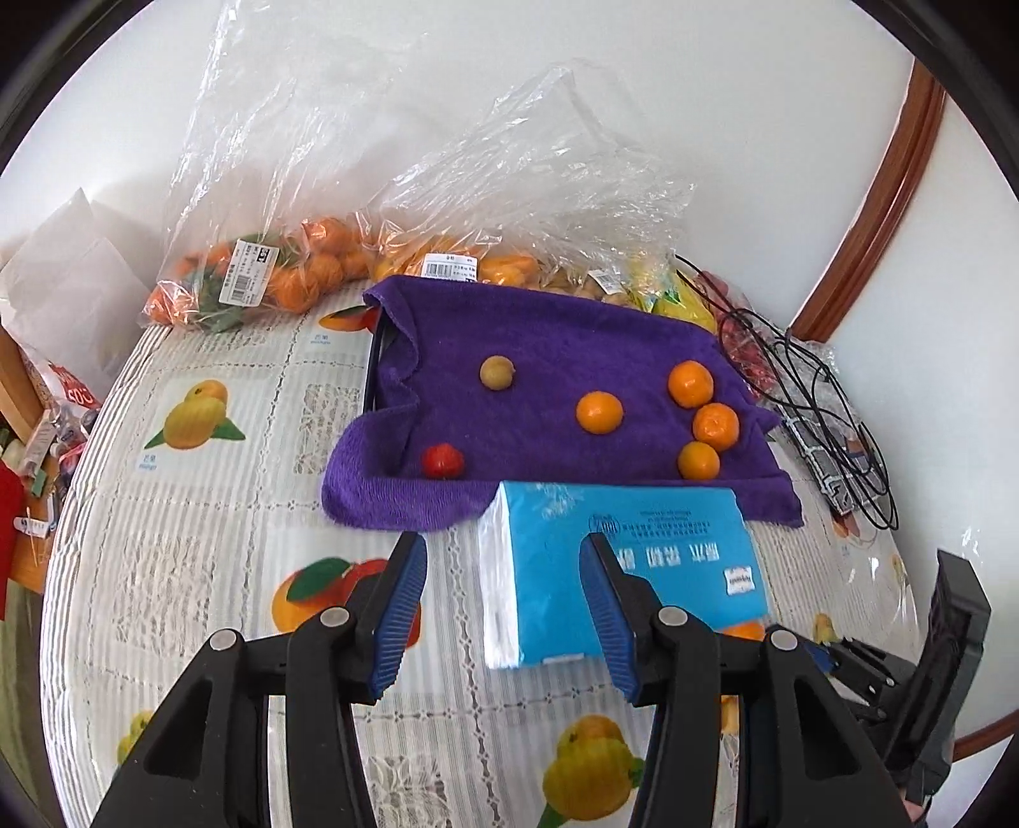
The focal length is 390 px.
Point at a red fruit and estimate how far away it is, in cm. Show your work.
Location: (440, 461)
Edges: (421, 461), (464, 461)
Span in the image = 464 - 421 = 43 px
Real span ~ 2.5 cm
Distance from the camera = focal length * real span / span in the image = 390 * 2.5 / 43 = 22.7 cm
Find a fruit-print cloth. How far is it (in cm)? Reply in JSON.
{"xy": [178, 547], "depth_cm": 16.9}
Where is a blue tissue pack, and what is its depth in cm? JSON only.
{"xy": [684, 539], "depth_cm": 18.5}
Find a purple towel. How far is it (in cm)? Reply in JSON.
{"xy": [567, 346], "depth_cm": 35.4}
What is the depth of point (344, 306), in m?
0.329
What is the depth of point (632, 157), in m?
0.300
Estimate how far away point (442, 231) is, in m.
0.312
